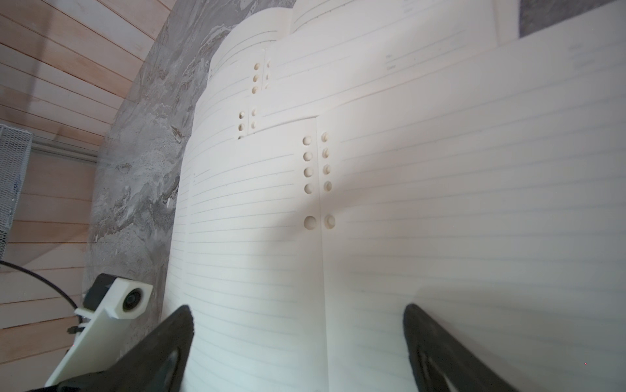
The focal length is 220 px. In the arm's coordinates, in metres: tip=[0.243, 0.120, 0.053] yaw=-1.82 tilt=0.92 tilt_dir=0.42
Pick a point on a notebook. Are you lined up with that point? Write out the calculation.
Notebook: pixel (440, 203)
Going straight down, the gripper lands at: (336, 305)
Error right in the image ≈ 0.052 m
Error up in the image ≈ 0.045 m
Image right, in the arm's axes = (cos(yaw), sin(yaw)) = (cos(-1.82), sin(-1.82)) = (-0.247, -0.969)
Image up, in the arm's axes = (-sin(yaw), cos(yaw)) = (0.969, -0.247)
Move = error right × image right + error up × image up = 0.052 × (-0.247, -0.969) + 0.045 × (0.969, -0.247) = (0.031, -0.062) m
Goal = tip + move = (0.243, 0.120) + (0.031, -0.062) = (0.274, 0.058) m
Distance to move = √(0.031² + (-0.062)²) = 0.069 m
Lined up (within 0.02 m)? 0.069 ≥ 0.02, so no
